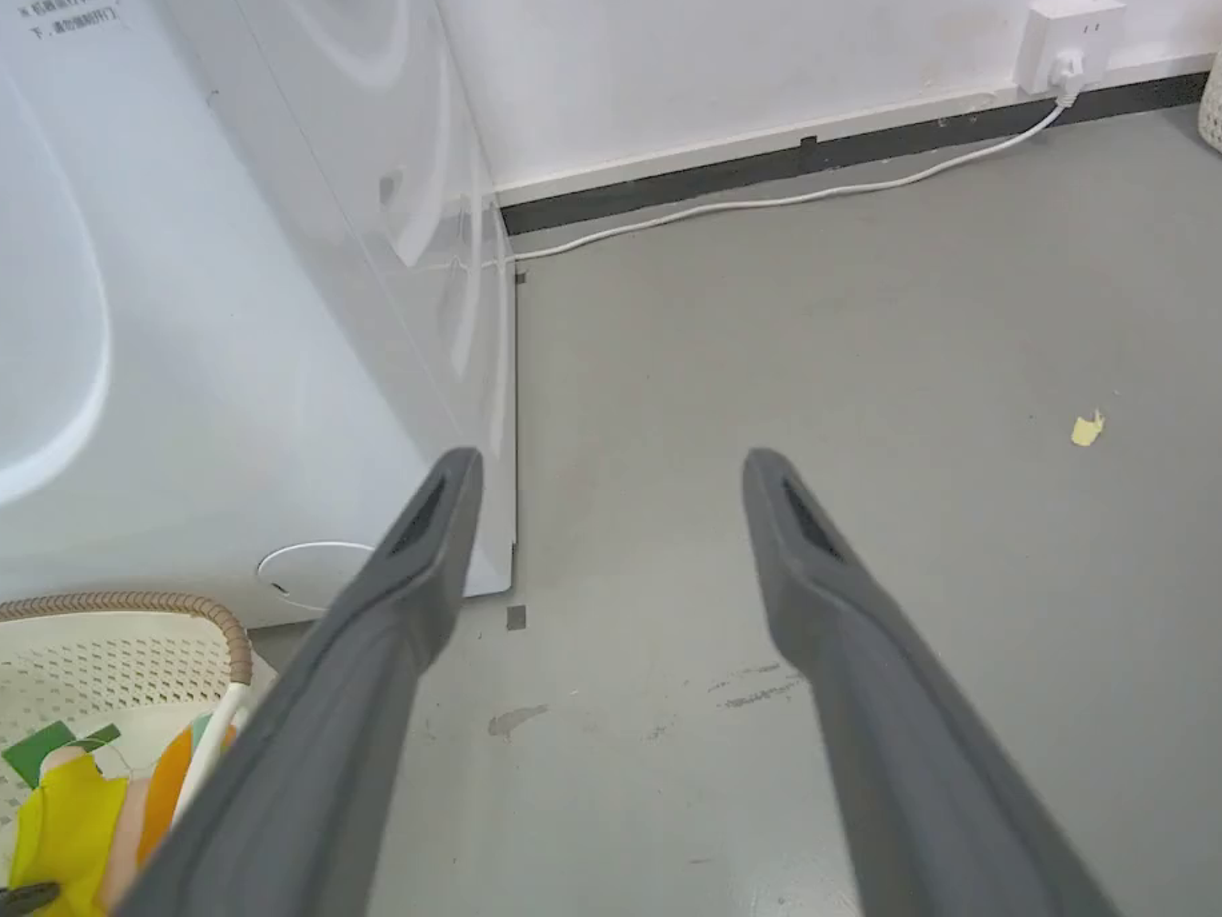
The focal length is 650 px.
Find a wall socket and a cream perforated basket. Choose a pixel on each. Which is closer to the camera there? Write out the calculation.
Wall socket: pixel (1070, 24), depth: about 72.4 cm
Cream perforated basket: pixel (139, 661), depth: about 48.2 cm
Compare the depths: 48.2 < 72.4
Answer: cream perforated basket
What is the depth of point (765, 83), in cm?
74.6
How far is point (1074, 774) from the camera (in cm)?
41.5
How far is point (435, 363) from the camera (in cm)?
45.1
